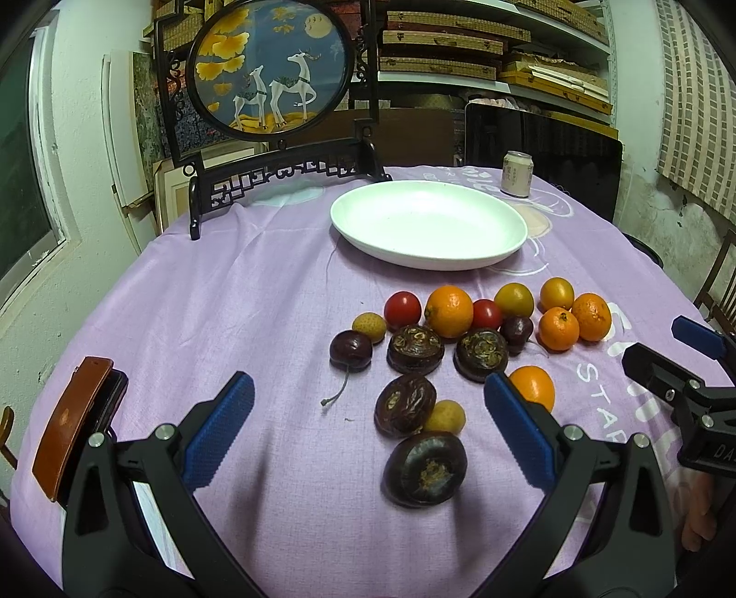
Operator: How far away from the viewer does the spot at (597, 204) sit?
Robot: roughly 111.2 cm
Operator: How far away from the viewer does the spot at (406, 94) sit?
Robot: roughly 105.3 cm
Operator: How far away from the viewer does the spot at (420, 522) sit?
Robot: roughly 11.2 cm
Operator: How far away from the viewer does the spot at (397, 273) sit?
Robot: roughly 29.4 cm
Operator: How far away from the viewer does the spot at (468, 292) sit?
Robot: roughly 26.5 cm
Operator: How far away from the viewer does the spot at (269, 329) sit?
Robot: roughly 23.2 cm
